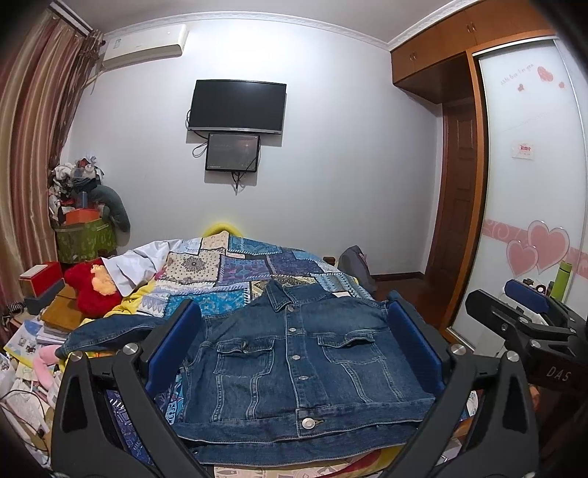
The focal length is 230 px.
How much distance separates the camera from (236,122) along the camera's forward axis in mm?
1550

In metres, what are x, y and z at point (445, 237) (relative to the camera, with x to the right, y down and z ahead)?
(1.601, 0.007, 2.012)

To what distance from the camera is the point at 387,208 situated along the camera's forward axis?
2089mm

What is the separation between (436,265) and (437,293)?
0.33 m

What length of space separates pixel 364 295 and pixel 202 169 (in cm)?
152.4

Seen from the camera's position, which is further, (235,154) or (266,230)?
(266,230)

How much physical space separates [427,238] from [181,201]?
255.1cm

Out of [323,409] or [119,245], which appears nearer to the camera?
[323,409]

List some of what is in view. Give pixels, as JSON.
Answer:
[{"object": "patchwork quilt", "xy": [257, 265]}]

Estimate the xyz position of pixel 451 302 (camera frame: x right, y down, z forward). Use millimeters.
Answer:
(1071, 442, 1216)

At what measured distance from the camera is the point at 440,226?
2094 millimetres

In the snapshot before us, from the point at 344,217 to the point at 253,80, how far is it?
56.54 inches

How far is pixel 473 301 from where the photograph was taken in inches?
4.48

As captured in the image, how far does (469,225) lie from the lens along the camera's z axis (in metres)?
1.68

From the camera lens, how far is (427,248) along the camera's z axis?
7.556ft

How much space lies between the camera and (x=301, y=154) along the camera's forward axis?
179.2 cm

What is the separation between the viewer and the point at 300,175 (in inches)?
72.16

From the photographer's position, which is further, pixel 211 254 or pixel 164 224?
pixel 164 224
